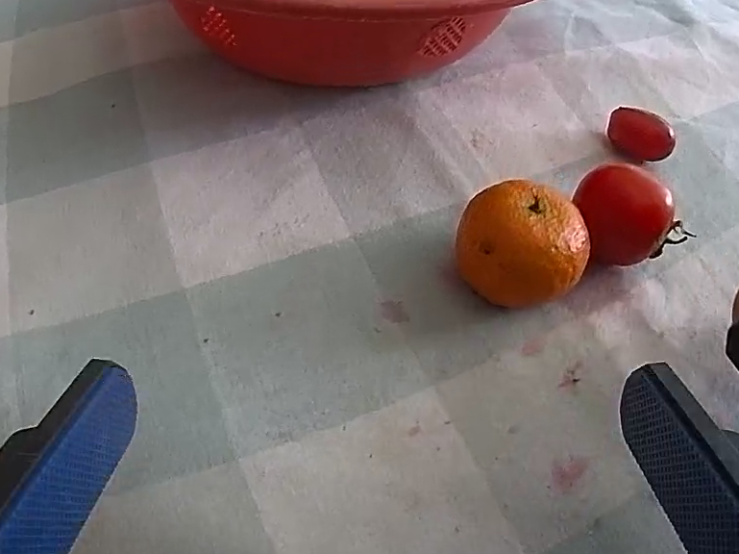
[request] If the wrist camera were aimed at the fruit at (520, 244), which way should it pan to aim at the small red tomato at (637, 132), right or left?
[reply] right
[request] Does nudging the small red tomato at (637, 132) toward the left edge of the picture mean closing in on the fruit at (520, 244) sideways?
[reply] yes
